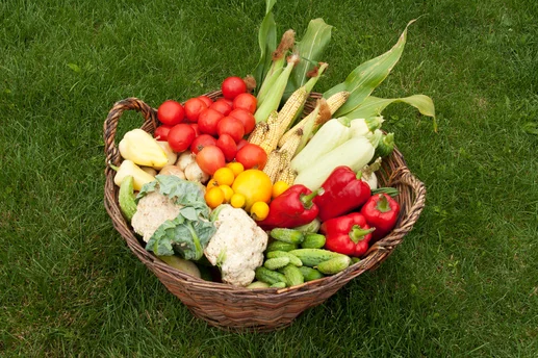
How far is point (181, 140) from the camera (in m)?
2.637
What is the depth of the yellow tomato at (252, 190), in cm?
243.2
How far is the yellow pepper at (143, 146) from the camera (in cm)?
253.1
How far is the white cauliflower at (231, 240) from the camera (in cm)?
222.1
